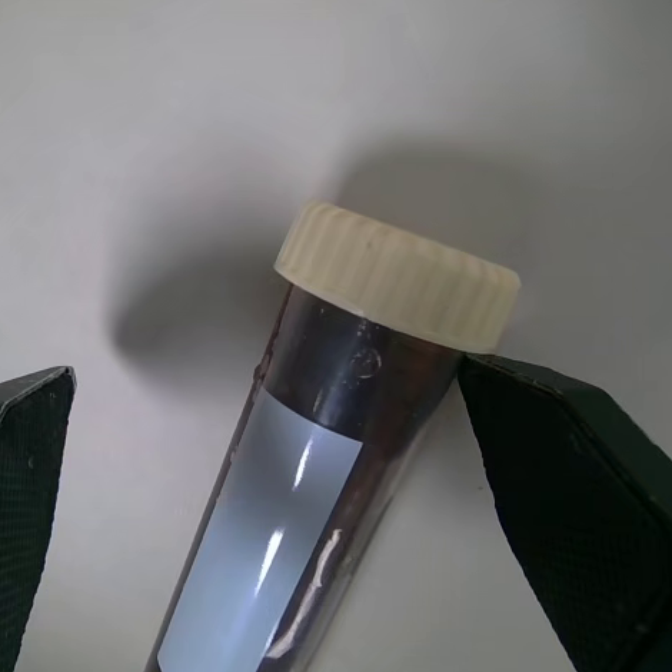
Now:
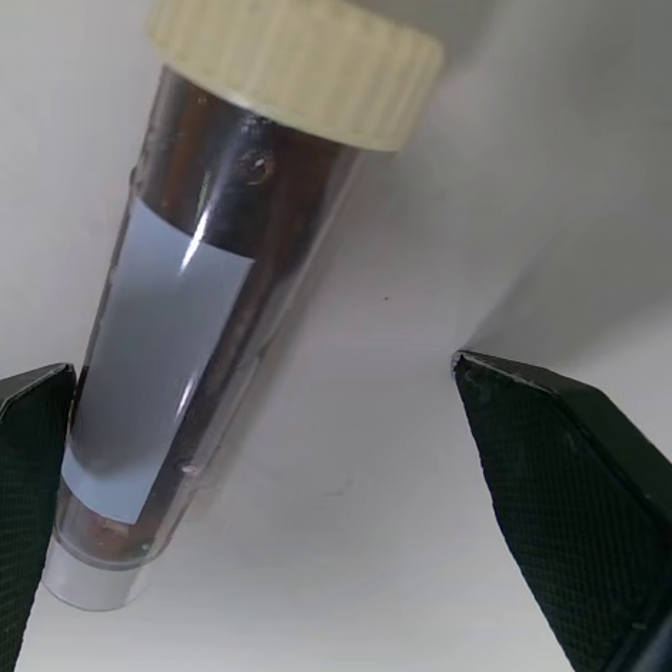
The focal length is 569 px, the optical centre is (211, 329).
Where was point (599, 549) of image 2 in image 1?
on the gripper
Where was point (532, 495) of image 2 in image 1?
on the gripper
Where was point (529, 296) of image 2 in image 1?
hidden
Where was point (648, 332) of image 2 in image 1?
out of view
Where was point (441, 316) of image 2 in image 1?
hidden
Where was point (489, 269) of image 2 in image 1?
hidden
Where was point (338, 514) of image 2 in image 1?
out of view
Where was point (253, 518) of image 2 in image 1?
out of view
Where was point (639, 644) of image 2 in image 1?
on the gripper
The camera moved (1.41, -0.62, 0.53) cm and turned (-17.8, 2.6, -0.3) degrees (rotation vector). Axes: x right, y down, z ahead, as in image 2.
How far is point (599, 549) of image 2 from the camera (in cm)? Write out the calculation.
In image 1: it moves with the camera, so can't triangulate
Depth ≈ 6.5 cm
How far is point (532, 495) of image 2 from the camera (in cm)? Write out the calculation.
In image 1: it moves with the camera, so can't triangulate
Depth ≈ 7.8 cm
